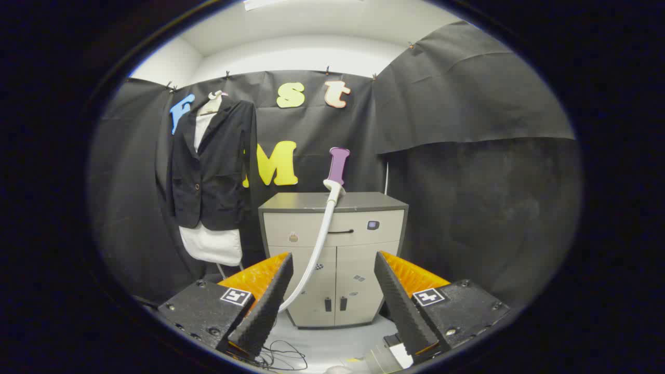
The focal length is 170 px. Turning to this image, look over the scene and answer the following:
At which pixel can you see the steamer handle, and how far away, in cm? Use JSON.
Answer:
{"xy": [337, 167], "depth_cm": 108.9}

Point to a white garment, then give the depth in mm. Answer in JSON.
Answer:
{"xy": [211, 244], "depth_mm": 489}

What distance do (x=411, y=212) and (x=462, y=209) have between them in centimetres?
35.2

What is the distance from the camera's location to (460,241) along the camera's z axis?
0.503 meters

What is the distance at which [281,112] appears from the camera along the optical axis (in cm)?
95.5

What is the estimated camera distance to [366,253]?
0.603 m

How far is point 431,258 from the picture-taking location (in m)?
0.654

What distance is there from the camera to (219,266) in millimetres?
609

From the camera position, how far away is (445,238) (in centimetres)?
58.9

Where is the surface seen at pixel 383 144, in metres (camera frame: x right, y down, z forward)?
(0.280, -0.313, 0.963)

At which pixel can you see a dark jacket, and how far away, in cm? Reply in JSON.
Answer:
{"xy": [211, 167], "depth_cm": 50.6}

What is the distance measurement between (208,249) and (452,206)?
3.359ft

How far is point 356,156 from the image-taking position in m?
1.101

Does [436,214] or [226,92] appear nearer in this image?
[436,214]

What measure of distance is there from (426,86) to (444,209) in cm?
61.9

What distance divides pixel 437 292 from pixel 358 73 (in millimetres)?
1437

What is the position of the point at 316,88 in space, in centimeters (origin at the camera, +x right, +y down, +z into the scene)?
(-14.7, -82.6, 97.4)

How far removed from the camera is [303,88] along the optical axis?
955 mm

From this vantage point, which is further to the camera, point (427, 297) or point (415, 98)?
point (415, 98)

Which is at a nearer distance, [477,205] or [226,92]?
[477,205]

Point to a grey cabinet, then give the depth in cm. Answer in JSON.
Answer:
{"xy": [332, 249], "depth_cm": 57.8}
